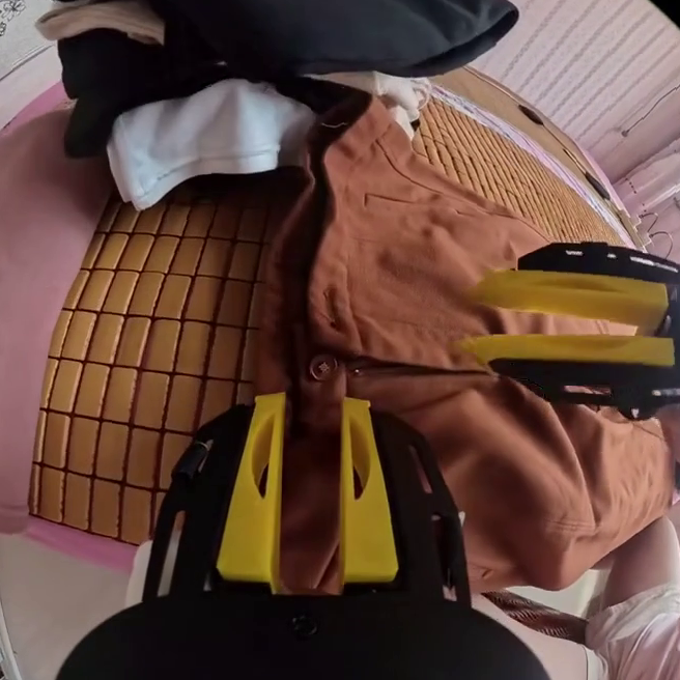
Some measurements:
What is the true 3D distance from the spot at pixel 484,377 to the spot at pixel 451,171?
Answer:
315 millimetres
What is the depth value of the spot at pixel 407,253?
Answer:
247 millimetres
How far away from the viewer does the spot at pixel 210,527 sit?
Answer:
58 millimetres
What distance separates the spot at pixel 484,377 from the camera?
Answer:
215 millimetres
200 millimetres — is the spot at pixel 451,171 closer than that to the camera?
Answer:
no
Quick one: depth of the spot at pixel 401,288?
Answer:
227 millimetres
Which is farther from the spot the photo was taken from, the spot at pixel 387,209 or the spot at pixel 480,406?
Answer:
the spot at pixel 387,209
